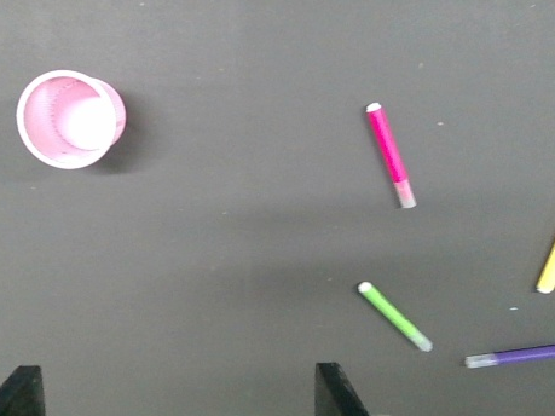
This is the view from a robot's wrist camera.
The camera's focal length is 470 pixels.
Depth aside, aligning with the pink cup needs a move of 14.6 cm left and 14.5 cm up.
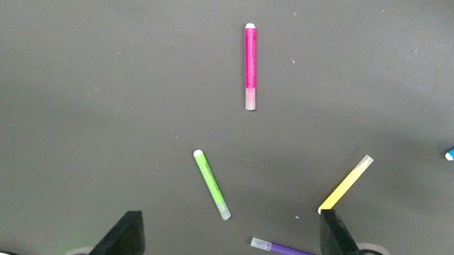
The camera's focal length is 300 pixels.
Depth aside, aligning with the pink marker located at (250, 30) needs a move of 0.8 cm right and 16.4 cm up.
